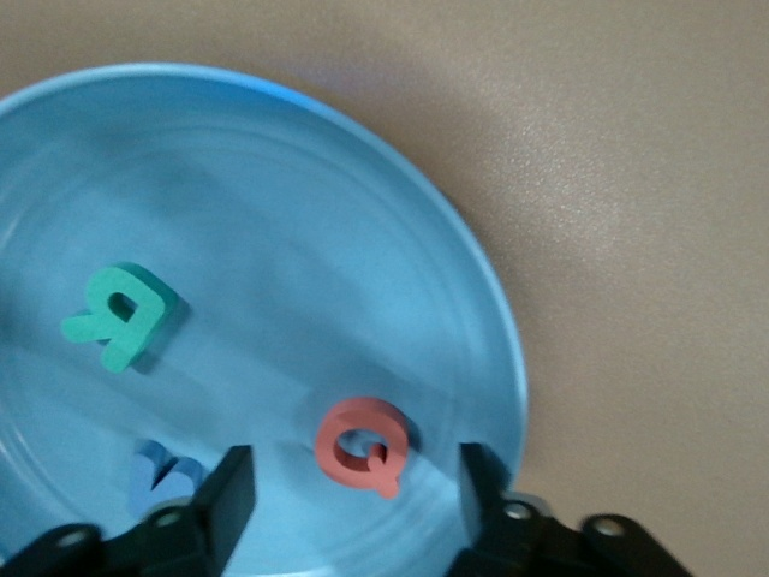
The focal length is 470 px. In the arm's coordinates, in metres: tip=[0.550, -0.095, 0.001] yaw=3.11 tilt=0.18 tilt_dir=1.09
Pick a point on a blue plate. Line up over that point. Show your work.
Blue plate: at (332, 281)
Going straight down, the gripper lands at: (356, 459)
Offset right in the picture ≈ -0.005 m
Offset up in the picture ≈ 0.065 m
Picture right, in the arm's axes = (cos(yaw), sin(yaw)) = (cos(3.11), sin(3.11)) = (-1.000, 0.032)
Picture up, in the arm's axes = (-sin(yaw), cos(yaw)) = (-0.032, -1.000)
Move = offset right × picture right + offset up × picture up = -0.005 × (-1.000, 0.032) + 0.065 × (-0.032, -1.000) = (0.003, -0.065) m
Target = tip + move = (0.550, -0.095) + (0.003, -0.065) = (0.553, -0.160) m
Length of the move = √(0.003² + (-0.065)²) = 0.065 m
Lined up to begin with (within 0.02 m)? 0.065 ≥ 0.02, so no
